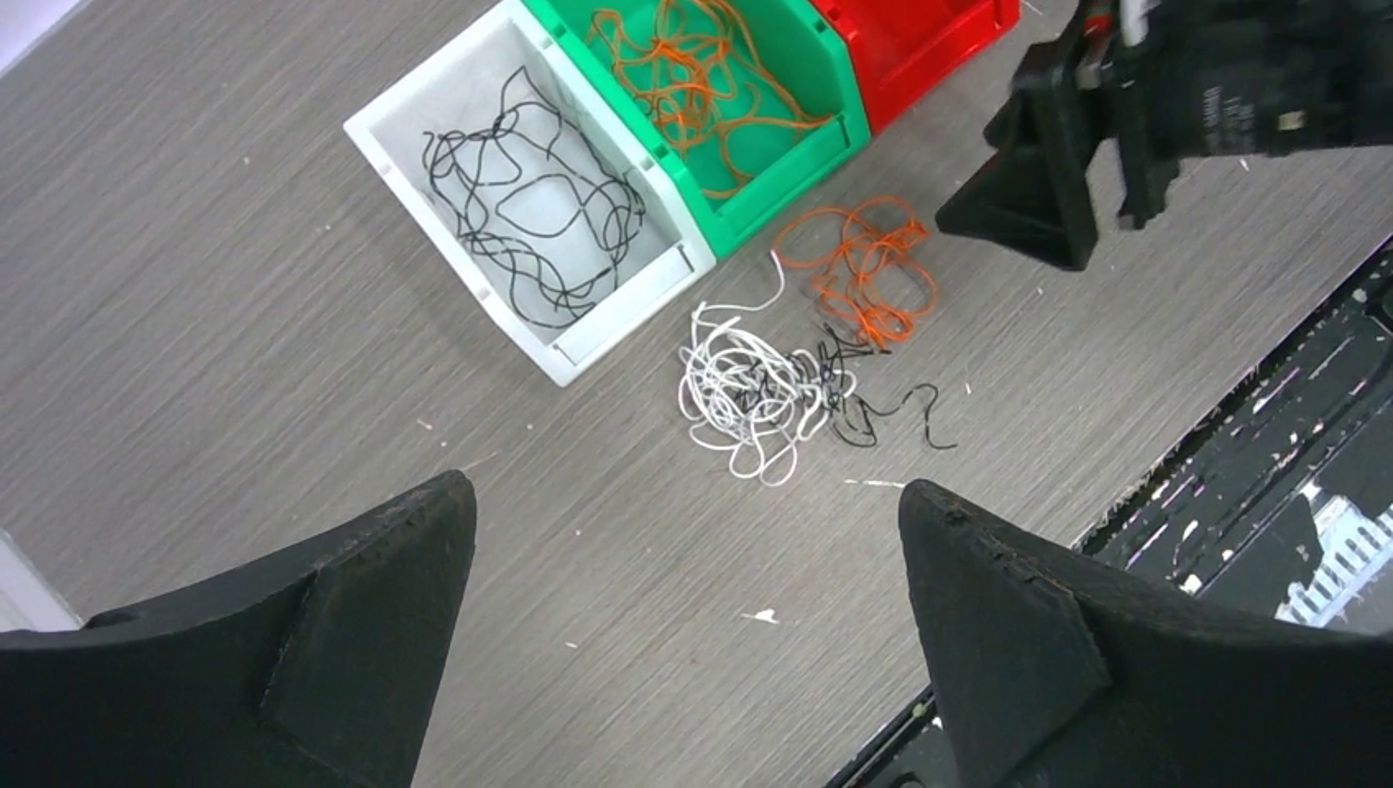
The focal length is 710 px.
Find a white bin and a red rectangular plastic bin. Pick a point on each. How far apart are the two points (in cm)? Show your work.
White bin: pixel (442, 99), depth ≈ 40.0 cm
Red rectangular plastic bin: pixel (915, 61), depth ≈ 41.6 cm
Offset in the image plane ≈ 27.5 cm
Depth offset = 41.6 - 40.0 = 1.6 cm
Total distance = √(offset in the image plane² + depth offset²) = √(27.5² + 1.6²) = 27.5 cm
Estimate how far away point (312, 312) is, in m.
0.457
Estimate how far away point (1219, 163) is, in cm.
45.5
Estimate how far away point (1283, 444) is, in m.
0.441
